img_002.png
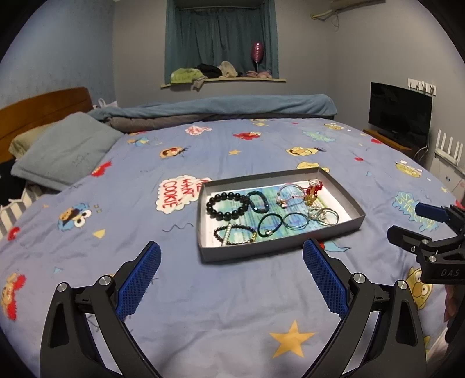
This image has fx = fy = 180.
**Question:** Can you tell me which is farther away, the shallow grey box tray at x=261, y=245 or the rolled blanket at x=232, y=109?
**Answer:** the rolled blanket

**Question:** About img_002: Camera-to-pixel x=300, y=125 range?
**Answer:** 93.0 cm

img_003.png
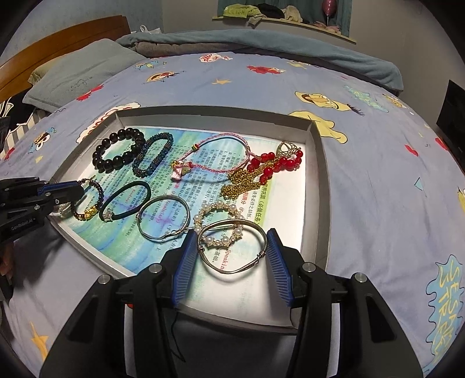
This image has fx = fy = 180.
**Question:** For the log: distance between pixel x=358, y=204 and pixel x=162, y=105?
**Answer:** 35.2 cm

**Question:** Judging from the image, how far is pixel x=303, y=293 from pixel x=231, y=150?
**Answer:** 15.9 cm

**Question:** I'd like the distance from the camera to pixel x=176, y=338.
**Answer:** 7.9 cm

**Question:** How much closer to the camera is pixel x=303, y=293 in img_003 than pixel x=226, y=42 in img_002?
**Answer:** 198.8 cm

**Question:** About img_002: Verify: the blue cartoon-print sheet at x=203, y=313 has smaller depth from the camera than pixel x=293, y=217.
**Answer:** yes

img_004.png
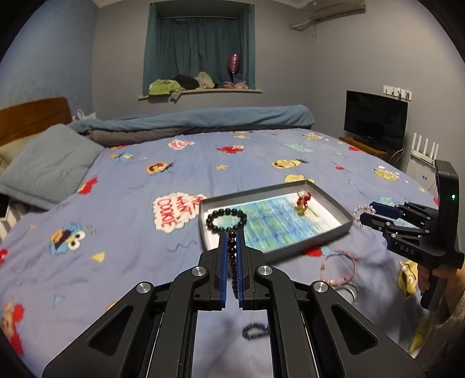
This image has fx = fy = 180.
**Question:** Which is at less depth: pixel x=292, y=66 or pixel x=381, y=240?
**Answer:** pixel x=381, y=240

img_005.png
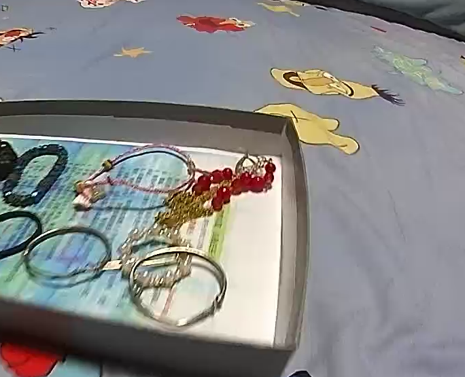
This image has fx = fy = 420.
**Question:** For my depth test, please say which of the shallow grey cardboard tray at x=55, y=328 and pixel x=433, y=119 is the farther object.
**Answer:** pixel x=433, y=119

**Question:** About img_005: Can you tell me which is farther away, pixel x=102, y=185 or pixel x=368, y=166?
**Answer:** pixel x=368, y=166

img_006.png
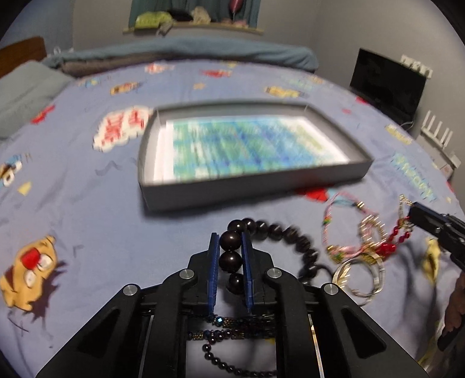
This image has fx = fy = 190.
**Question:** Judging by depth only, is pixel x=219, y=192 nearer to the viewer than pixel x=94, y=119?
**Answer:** yes

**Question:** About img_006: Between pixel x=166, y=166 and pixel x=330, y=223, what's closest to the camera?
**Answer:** pixel x=330, y=223

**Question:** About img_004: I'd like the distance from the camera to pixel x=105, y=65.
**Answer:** 137.5 cm

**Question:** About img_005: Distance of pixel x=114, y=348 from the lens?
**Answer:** 16.0 cm

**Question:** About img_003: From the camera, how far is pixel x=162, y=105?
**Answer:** 30.2 cm

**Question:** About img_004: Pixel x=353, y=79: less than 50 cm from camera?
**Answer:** no

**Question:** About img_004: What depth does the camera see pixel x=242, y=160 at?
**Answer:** 70.4 cm

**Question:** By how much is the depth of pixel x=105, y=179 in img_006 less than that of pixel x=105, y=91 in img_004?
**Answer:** 136.7 cm

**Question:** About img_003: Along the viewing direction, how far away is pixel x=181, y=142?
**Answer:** 21.1 cm

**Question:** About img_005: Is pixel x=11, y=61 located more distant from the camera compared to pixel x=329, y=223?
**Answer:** yes

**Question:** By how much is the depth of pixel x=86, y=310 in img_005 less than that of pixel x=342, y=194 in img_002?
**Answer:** 14.6 cm

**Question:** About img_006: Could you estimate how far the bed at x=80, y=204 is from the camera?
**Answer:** 15.6 cm

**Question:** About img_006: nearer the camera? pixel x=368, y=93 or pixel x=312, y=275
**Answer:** pixel x=312, y=275

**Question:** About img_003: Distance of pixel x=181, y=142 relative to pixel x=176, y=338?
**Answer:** 20.3 cm

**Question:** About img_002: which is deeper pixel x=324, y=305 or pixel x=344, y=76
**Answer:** pixel x=344, y=76

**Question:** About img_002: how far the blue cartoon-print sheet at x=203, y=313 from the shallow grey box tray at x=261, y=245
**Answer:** 12.7 cm

